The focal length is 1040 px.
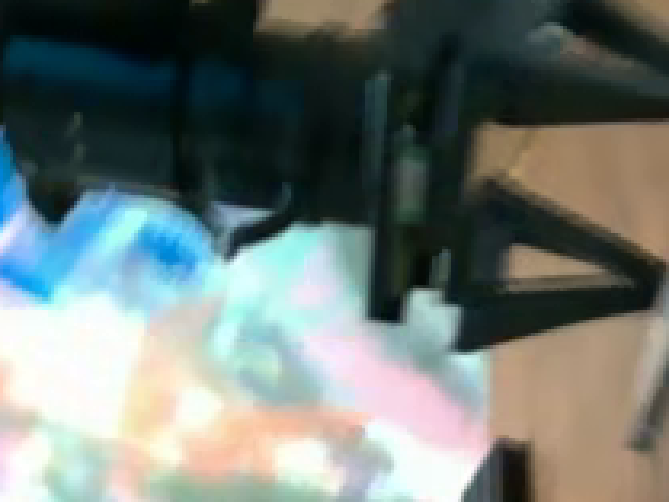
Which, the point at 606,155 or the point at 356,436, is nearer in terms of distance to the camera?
the point at 606,155

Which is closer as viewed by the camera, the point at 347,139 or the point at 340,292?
the point at 347,139

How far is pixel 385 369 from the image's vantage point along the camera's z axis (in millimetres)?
1102

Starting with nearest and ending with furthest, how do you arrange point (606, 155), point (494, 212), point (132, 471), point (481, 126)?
point (481, 126) < point (494, 212) < point (606, 155) < point (132, 471)

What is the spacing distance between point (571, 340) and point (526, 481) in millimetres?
92

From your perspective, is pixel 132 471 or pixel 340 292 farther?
pixel 132 471

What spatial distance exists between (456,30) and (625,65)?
4.9cm

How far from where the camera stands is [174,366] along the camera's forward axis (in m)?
1.133

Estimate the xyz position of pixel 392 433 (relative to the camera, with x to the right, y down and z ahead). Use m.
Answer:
(0.066, 0.201, 1.153)

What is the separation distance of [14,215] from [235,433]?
0.326 metres

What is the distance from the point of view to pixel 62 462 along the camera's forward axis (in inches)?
48.61

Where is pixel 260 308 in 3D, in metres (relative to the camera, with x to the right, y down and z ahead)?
(-0.068, 0.058, 1.078)

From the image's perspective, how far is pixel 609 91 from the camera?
10.31 inches

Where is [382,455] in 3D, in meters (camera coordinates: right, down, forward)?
(0.057, 0.230, 1.173)

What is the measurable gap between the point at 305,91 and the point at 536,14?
0.065 metres

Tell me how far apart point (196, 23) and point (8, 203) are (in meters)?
0.794

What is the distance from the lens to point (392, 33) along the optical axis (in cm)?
27.6

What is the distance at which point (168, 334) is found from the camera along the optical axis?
111.1 cm

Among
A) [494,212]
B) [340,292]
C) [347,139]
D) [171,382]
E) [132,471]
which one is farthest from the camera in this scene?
[132,471]

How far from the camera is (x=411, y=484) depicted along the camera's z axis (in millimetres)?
1194

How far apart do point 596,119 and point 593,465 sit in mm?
318

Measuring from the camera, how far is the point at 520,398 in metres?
0.700

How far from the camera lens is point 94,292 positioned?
1.091m
